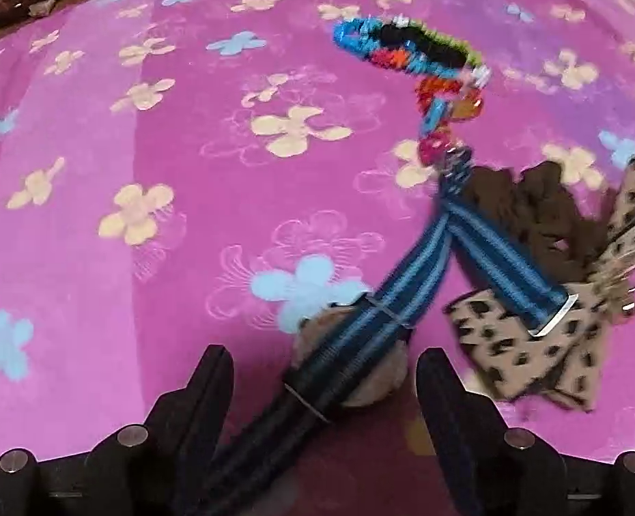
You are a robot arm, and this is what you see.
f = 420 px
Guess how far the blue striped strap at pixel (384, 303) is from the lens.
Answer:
Roughly 152mm
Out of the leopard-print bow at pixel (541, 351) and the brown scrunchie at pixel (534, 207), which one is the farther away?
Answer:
The brown scrunchie
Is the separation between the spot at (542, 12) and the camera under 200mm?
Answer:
No
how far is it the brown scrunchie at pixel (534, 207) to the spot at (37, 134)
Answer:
Roughly 301mm
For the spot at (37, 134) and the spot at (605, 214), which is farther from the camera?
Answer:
The spot at (37, 134)
